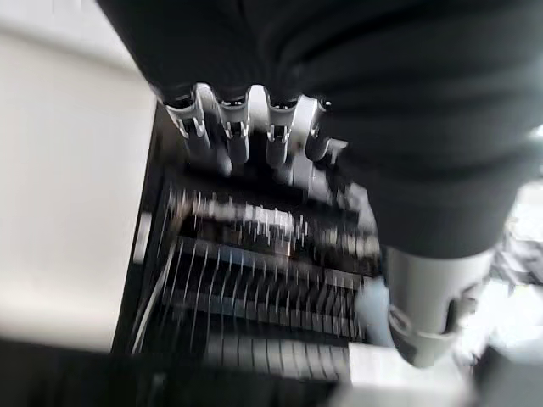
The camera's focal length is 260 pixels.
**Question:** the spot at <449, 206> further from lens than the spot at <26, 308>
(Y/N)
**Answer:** N

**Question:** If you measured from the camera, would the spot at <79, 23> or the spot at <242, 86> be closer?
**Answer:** spot at <242, 86>

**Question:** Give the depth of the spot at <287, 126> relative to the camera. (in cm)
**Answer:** 14.8

